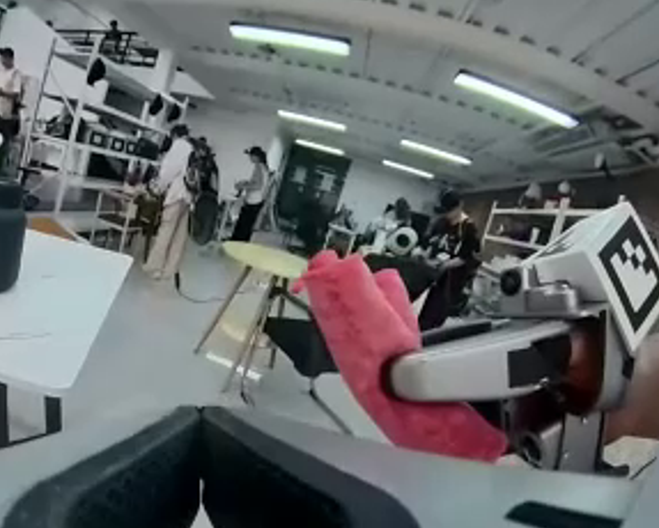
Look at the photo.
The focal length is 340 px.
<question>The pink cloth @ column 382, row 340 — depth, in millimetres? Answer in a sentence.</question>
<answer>Relative to the camera, the pink cloth @ column 382, row 340 sits at a depth of 192 mm.</answer>
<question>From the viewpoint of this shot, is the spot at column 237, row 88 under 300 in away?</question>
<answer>Yes</answer>
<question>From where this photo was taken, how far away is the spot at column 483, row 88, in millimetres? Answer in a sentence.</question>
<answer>The estimated depth of the spot at column 483, row 88 from the camera is 3118 mm.</answer>
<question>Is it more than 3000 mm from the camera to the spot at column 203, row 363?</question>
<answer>No</answer>
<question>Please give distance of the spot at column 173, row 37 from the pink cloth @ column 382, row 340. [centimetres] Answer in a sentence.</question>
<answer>Measured in 3D, the distance from the spot at column 173, row 37 to the pink cloth @ column 382, row 340 is 527.4 cm.</answer>
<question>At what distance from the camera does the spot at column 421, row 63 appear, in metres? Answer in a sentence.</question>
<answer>The z-distance from the camera to the spot at column 421, row 63 is 3.712 m.</answer>
